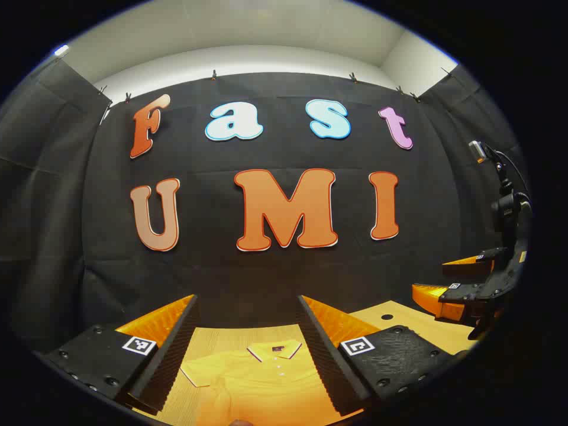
Calculate the distance from the surface at (396, 251) to the surface at (333, 85). Measure in cm. No need to be exact. Write numbers in words.

one hundred centimetres

Which one's further back, the surface at (135, 165) or the surface at (332, 109)?

the surface at (332, 109)

is the surface at (147, 107) further away than 47 centimetres from cam
True or false?

true

Tell me if the surface at (396, 251) is beyond 200 centimetres from the camera. True or false?

false

